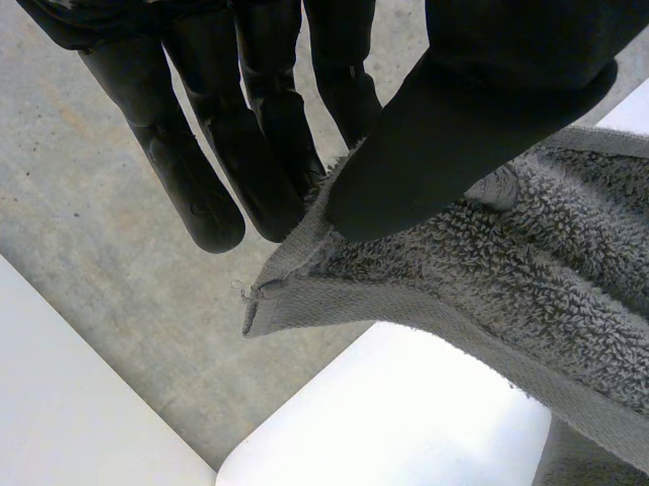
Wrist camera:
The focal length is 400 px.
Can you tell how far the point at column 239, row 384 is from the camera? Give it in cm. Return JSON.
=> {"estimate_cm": 69.2}
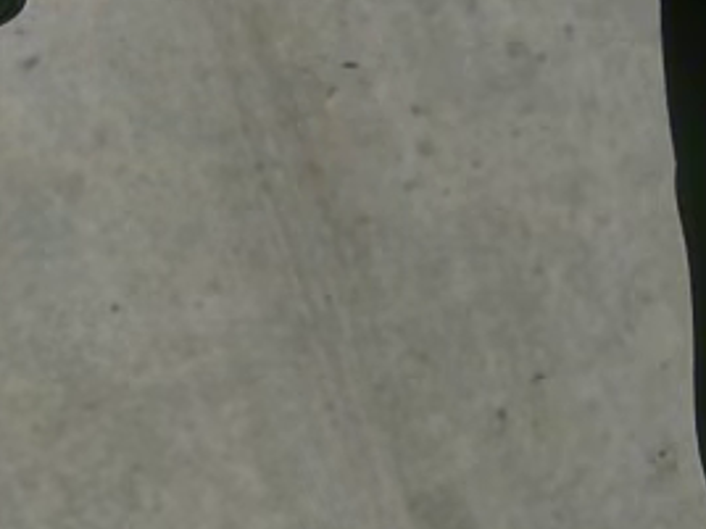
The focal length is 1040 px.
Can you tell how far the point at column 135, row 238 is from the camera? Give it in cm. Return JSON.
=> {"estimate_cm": 69.0}
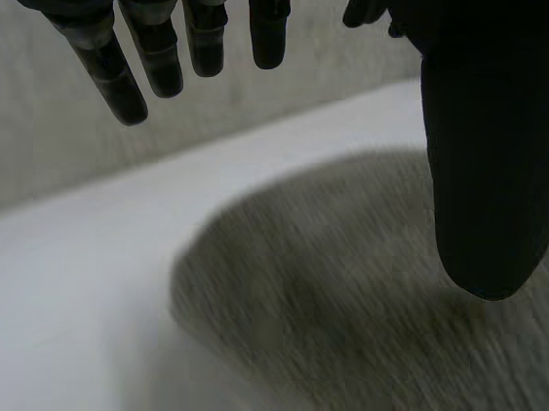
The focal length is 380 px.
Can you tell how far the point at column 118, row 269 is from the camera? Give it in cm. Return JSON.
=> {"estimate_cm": 42.0}
